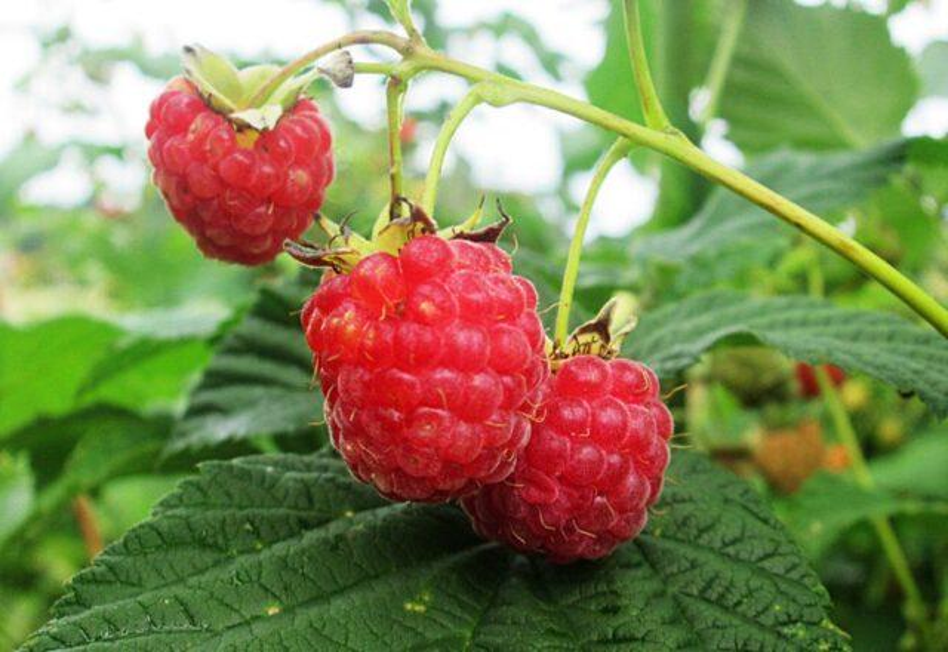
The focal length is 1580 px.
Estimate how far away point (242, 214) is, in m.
0.138
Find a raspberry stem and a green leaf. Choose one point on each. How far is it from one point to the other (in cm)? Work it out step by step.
Raspberry stem: at (581, 233), depth ≈ 13.2 cm
Green leaf: at (787, 180), depth ≈ 19.6 cm
Gap across the image ≈ 3.2 cm
Depth gap = 19.6 - 13.2 = 6.4 cm
Straight-line distance = sqrt(gap across the image^2 + depth gap^2) = sqrt(3.2^2 + 6.4^2) = 7.2 cm
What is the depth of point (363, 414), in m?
0.120
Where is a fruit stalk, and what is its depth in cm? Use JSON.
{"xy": [868, 483], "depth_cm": 21.7}
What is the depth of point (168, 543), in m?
0.126
